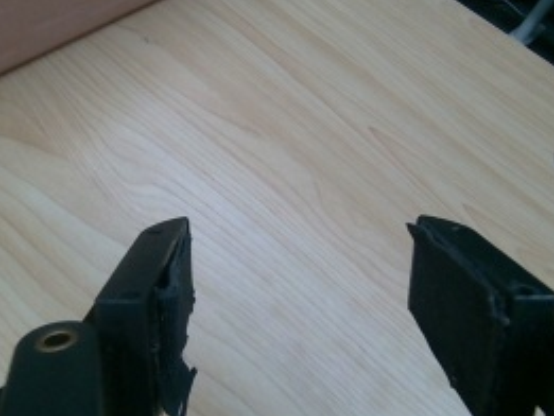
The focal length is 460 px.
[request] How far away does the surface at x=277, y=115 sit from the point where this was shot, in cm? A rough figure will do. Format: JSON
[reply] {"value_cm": 29}
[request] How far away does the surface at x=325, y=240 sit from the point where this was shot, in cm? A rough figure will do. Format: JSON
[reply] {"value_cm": 25}
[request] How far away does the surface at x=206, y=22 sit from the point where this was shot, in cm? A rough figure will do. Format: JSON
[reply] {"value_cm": 33}
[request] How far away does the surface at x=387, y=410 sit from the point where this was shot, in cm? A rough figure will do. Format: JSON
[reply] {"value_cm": 21}
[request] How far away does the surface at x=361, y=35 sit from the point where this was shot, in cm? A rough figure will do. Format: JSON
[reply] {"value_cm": 35}
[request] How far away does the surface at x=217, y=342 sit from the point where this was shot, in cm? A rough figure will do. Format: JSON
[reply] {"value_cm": 21}
